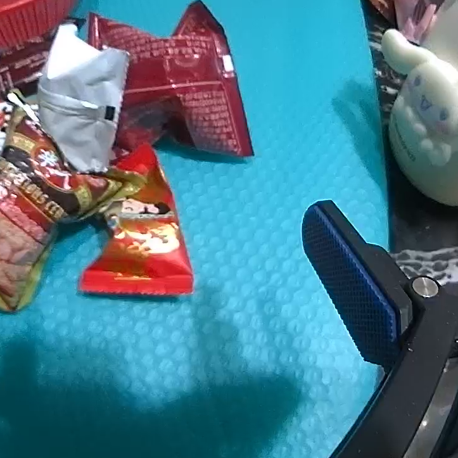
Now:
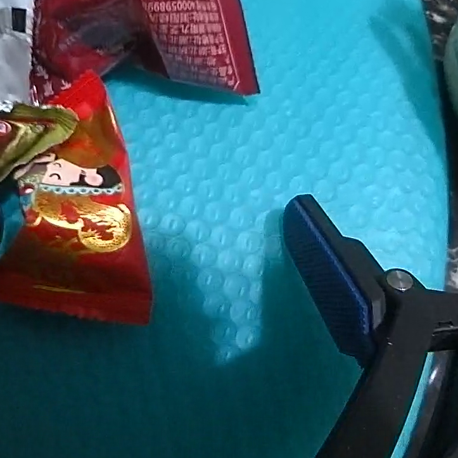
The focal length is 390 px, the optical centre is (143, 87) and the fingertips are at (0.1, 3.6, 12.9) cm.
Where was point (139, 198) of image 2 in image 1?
[180, 223]
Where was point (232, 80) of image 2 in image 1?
[236, 148]
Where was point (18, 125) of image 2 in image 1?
[109, 181]
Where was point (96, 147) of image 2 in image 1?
[152, 191]
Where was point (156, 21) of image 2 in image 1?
[189, 112]
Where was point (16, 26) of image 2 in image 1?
[107, 117]
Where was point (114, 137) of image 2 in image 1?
[163, 185]
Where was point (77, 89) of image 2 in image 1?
[136, 155]
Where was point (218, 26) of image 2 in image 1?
[227, 114]
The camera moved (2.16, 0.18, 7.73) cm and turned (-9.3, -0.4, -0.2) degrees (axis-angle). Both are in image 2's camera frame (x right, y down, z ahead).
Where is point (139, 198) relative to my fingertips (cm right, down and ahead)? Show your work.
Match in image 1: (180, 223)
Lens distortion: too large to triangulate
Depth ≈ 13.2 cm
Right of the camera ≈ -0.2 cm
Down from the camera ≈ 3.9 cm
From the fingertips = (right, down, depth) − fingertips = (-0.2, 3.9, 13.2) − (0.1, 3.6, 12.9) = (-0.3, 0.3, 0.3) cm
Between the fingers? yes
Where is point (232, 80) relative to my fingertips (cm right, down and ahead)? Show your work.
Match in image 1: (236, 148)
Lens distortion: small
Corrected for the turn = (236, 148) rotated by (9.3, 0.4, 0.2) degrees = (238, 85)
Parallax in x = 238 − 232 = 6 px, too small to triangulate
Depth ≈ 13.9 cm
Right of the camera = (x − centre x) × depth / focal length = (232 − 143) × 13.9 / 390 = 3.2 cm
Down from the camera = (y − centre y) × depth / focal length = (80 − 87) × 13.9 / 390 = -0.2 cm
From the fingertips = (right, down, depth) − fingertips = (3.2, -0.2, 13.9) − (0.1, 3.6, 12.9) = (3.1, -3.8, 1.0) cm
Between the fingers? no
